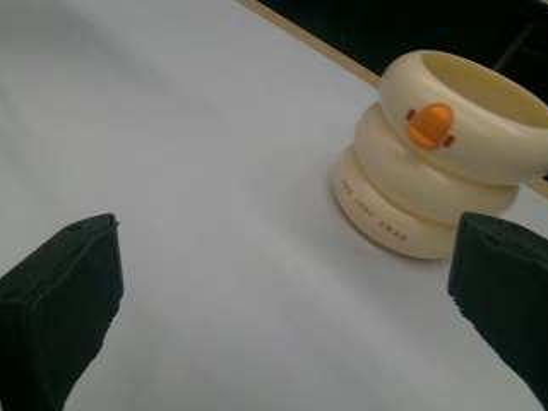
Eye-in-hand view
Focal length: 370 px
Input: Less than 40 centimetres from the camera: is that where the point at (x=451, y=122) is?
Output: Yes
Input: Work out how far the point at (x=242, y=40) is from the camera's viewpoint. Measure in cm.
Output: 41.9 centimetres
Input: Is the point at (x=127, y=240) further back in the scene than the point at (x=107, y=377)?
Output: Yes
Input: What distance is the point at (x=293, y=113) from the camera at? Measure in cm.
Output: 33.3 centimetres
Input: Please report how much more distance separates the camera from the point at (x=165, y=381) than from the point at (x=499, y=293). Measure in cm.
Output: 6.7 centimetres
